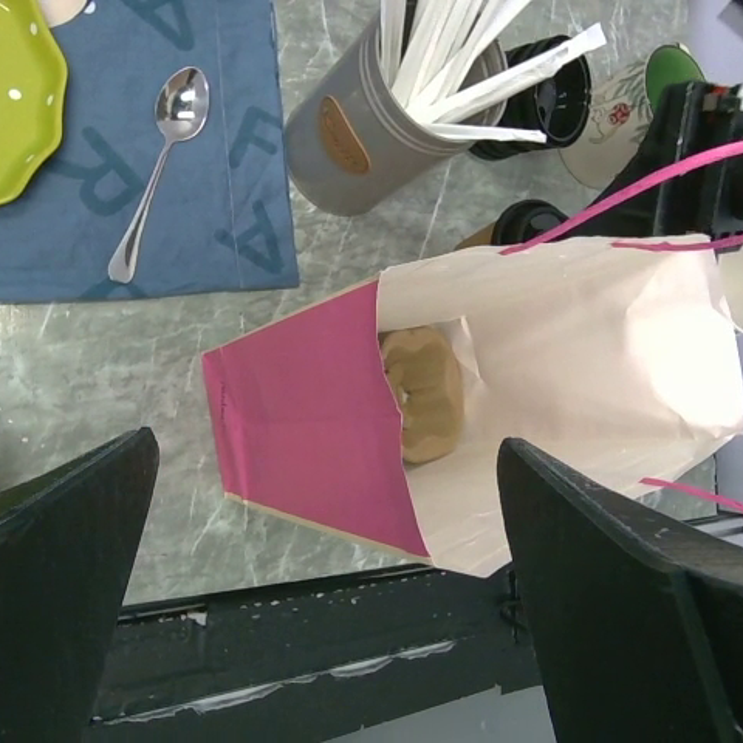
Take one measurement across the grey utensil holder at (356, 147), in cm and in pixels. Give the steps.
True size ≈ 9.3 cm
Edge pixels: (321, 81), (401, 186)
Size in pixels = √((401 - 321)² + (186 - 81)²) = 132 px
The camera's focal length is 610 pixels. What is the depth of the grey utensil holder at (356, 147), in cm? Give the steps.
Distance = focal length · true size / size in pixels = 610 · 9.3 / 132 = 43.0 cm
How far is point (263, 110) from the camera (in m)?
0.489
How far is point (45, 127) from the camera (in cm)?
40.3
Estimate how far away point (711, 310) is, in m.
0.330
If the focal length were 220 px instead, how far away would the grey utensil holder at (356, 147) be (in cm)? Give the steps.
Distance = focal length · true size / size in pixels = 220 · 9.3 / 132 = 15.5 cm
